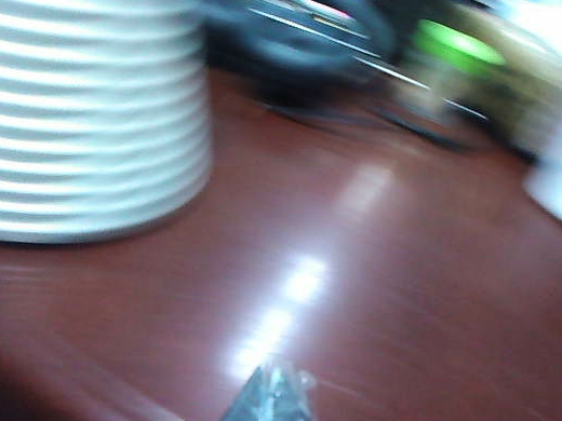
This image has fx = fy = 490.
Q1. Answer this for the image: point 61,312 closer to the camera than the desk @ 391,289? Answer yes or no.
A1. Yes

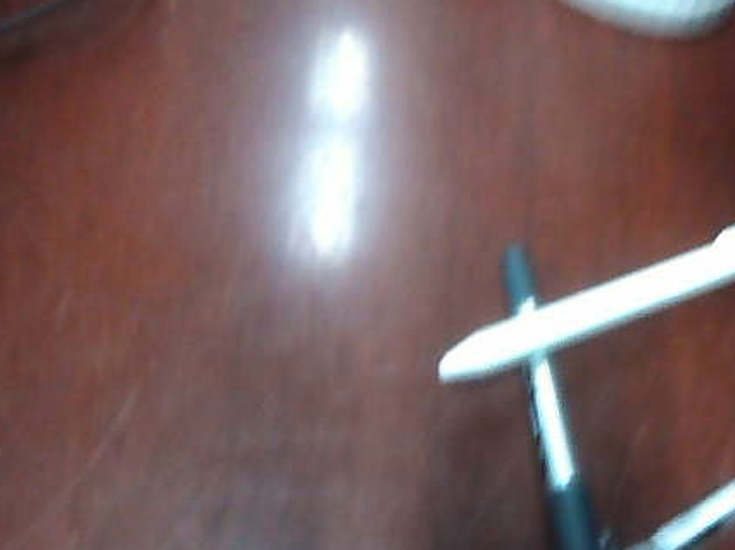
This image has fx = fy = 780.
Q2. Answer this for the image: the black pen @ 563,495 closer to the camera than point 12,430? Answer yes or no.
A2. Yes

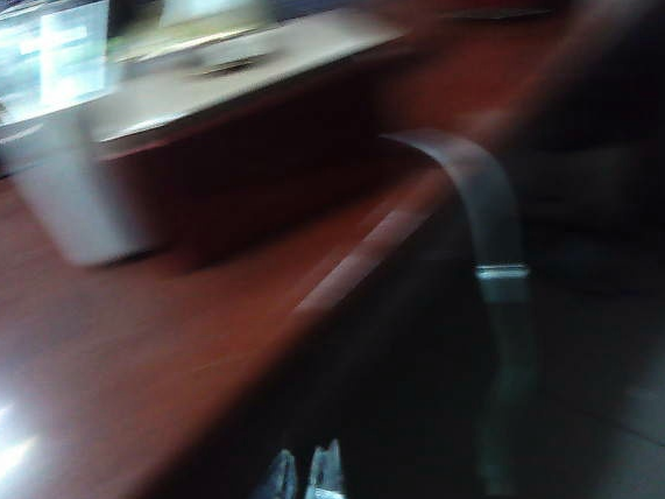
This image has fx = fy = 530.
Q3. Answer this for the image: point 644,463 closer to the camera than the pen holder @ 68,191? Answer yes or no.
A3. No

